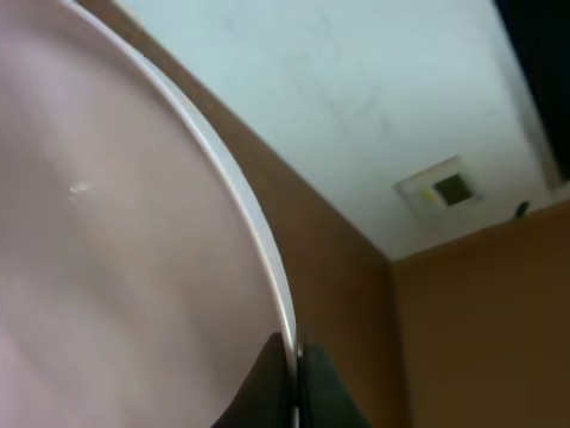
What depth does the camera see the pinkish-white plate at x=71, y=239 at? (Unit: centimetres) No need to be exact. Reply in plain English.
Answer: 12 centimetres from the camera.
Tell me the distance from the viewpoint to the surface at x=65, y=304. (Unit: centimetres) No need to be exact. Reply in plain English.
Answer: It's 13 centimetres away.
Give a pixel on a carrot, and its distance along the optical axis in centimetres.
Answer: I can't tell, because I don't see any carrot.
